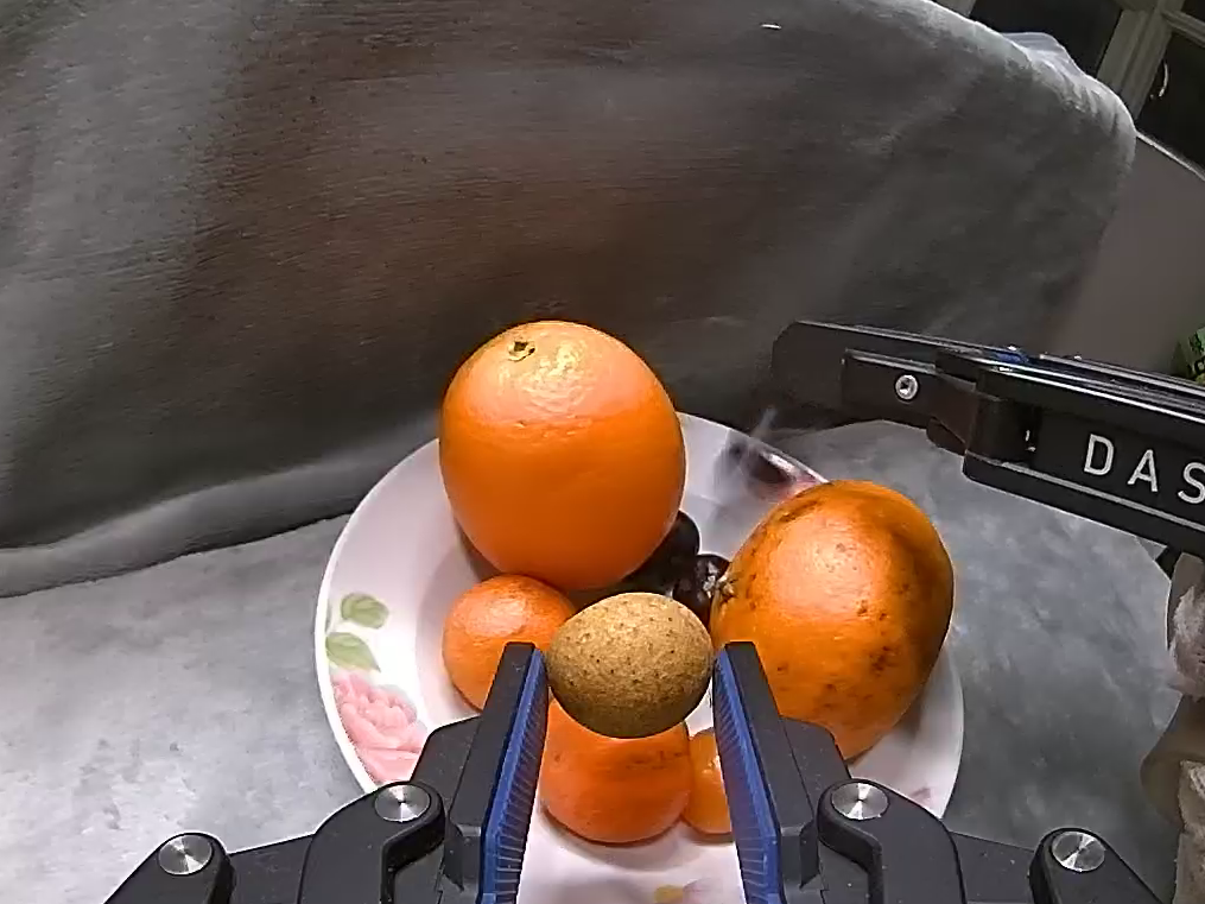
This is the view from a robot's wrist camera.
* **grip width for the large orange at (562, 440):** 6.0 cm
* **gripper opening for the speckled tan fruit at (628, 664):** 2.7 cm
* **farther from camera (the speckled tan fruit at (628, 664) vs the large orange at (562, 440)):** the large orange
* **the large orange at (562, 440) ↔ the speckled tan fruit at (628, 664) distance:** 6.6 cm
